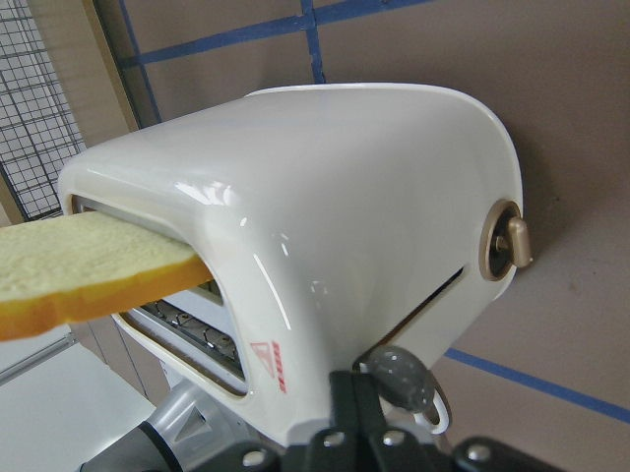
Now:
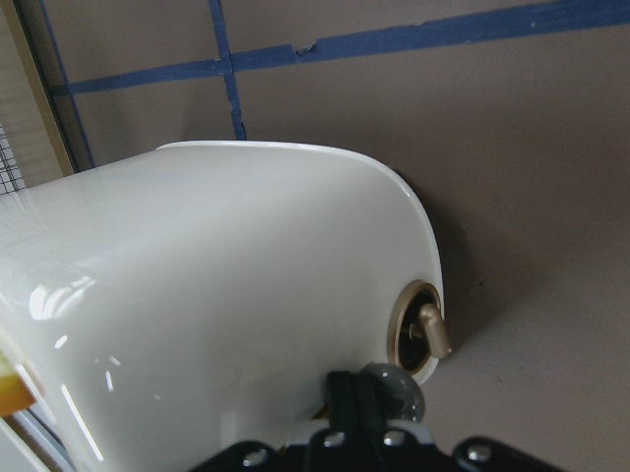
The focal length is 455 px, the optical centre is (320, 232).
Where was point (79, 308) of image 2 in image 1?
[265, 193]
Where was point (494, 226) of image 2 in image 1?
[572, 143]
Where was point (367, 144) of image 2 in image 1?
[450, 79]
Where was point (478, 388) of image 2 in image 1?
[552, 298]
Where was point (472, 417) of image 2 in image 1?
[544, 326]
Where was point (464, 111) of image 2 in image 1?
[546, 39]
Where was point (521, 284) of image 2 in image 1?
[596, 194]
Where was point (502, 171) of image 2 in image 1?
[581, 91]
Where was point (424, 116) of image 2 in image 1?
[507, 48]
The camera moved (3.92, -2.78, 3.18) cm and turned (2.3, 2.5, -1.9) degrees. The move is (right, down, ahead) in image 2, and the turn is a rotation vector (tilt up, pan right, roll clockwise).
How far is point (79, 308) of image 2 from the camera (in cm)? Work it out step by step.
Same point in image 1: (265, 193)
Lens distortion: small
With the camera's turn undone = (265, 193) rotated by (-2.3, -2.5, 1.9) degrees = (246, 209)
Parallax in x = 246 − 79 = 167 px
Pixels from centre = 246 − 320 = -74 px
Depth = (focal length × move right − pixels from centre × move ahead) / parallax = (455 × 3.92 − (-74) × 3.18) / 167 = (1783.6 − (-235.32)) / 167 = 2018.92 / 167 = 12.1 cm
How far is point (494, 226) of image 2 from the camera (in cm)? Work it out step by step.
Same point in image 1: (572, 143)
Lens distortion: small
With the camera's turn undone = (572, 143) rotated by (-2.3, -2.5, 1.9) degrees = (548, 171)
Parallax in y = 171 − 226 = -55 px
Pixels from centre = 171 − 232 = -61 px
Depth = (focal length × move down − pixels from centre × move ahead) / parallax = (455 × (-2.78) − (-61) × 3.18) / (-55) = (-1264.9 − (-193.98)) / (-55) = -1070.92 / (-55) = 19.5 cm
